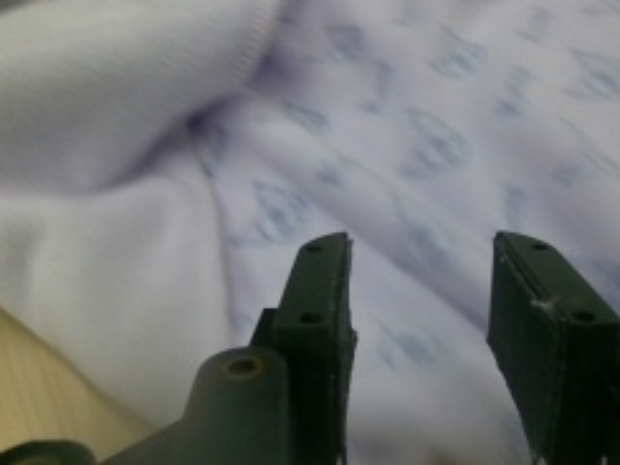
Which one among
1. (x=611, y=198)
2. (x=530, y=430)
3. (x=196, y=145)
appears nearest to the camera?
(x=530, y=430)

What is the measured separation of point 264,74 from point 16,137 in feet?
0.34

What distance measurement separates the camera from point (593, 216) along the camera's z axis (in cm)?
17.1

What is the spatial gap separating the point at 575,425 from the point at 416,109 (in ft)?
0.56

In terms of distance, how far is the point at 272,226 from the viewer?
0.21 metres

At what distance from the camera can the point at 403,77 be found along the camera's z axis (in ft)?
0.78

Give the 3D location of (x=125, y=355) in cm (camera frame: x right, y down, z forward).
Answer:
(-6.0, 4.1, 18.8)

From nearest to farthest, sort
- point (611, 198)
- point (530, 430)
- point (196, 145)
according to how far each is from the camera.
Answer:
point (530, 430) < point (611, 198) < point (196, 145)

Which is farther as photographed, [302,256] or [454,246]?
[454,246]

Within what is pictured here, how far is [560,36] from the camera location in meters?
0.23

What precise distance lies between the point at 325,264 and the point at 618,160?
14.4 centimetres

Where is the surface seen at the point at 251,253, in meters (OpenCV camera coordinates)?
(-0.020, 0.008, 0.202)

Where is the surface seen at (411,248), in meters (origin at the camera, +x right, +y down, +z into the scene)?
(0.034, 0.006, 0.183)

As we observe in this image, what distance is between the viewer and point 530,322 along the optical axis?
0.08 metres

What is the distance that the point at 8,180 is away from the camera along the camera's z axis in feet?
0.70

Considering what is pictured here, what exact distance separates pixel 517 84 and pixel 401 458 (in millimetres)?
152

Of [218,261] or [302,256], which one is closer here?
[302,256]

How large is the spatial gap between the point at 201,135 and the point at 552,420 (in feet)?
0.66

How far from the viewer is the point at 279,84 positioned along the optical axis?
25.5cm

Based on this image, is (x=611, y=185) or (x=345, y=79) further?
(x=345, y=79)

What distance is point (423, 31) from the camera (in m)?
0.25

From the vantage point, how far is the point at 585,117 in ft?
0.66

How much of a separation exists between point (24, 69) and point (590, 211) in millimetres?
204
